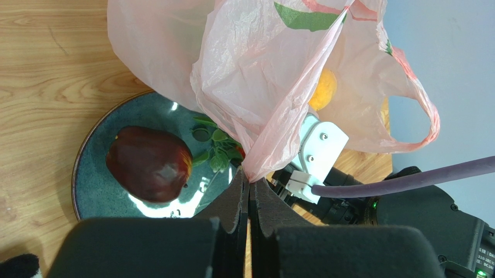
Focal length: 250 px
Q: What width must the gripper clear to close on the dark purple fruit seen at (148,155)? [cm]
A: 7.9
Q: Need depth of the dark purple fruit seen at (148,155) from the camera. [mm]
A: 237
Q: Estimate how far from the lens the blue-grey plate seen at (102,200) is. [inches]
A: 10.4
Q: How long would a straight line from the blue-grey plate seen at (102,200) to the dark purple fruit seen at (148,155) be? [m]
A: 0.083
